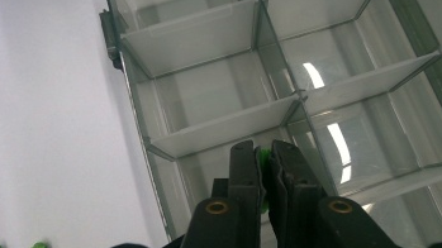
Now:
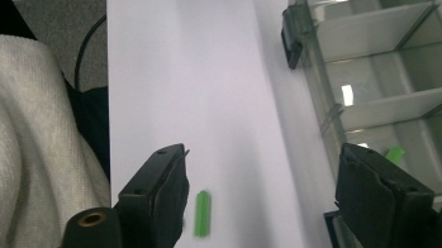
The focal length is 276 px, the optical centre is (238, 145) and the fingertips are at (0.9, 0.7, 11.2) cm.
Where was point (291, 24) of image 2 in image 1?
[105, 37]
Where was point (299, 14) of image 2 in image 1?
[108, 25]
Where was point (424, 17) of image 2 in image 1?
[258, 13]
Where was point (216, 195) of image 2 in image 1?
[57, 244]
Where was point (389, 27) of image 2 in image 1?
[227, 26]
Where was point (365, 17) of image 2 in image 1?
[183, 21]
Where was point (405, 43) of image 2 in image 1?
[259, 41]
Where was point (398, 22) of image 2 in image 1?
[233, 20]
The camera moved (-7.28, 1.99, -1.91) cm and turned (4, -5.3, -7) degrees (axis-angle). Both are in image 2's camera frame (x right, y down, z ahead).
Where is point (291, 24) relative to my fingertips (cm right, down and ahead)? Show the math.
Match in image 1: (105, 37)
Lens distortion: small
Corrected for the turn = (105, 37) rotated by (-4, 5.3, 7) degrees = (150, 49)
Parallax in x = 150 − 291 = -141 px
Pixels from centre = 150 − 238 = -88 px
Depth = (focal length × move right − pixels from centre × move ahead) / parallax = (276 × (-7.28) − (-88) × (-1.91)) / (-141) = (-2009.28 − 168.08) / (-141) = -2177.36 / (-141) = 15.4 cm
Right of the camera = (x − centre x) × depth / focal length = (291 − 238) × 15.4 / 276 = 3.0 cm
Down from the camera = (y − centre y) × depth / focal length = (24 − 145) × 15.4 / 276 = -6.8 cm
Offset = (right, down, depth) − fingertips = (3.0, -6.8, 15.4) − (0.9, 0.7, 11.2) = (2.1, -7.5, 4.2) cm
Between the fingers? no
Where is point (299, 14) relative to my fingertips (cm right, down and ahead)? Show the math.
Match in image 1: (108, 25)
Lens distortion: small
Corrected for the turn = (108, 25) rotated by (-4, 5.3, 7) degrees = (154, 39)
Parallax in x = 154 − 299 = -145 px
Pixels from centre = 154 − 238 = -84 px
Depth = (focal length × move right − pixels from centre × move ahead) / parallax = (276 × (-7.28) − (-84) × (-1.91)) / (-145) = (-2009.28 − 160.44) / (-145) = -2169.72 / (-145) = 15.0 cm
Right of the camera = (x − centre x) × depth / focal length = (299 − 238) × 15.0 / 276 = 3.3 cm
Down from the camera = (y − centre y) × depth / focal length = (14 − 145) × 15.0 / 276 = -7.1 cm
Offset = (right, down, depth) − fingertips = (3.3, -7.1, 15.0) − (0.9, 0.7, 11.2) = (2.4, -7.8, 3.8) cm
Between the fingers? no
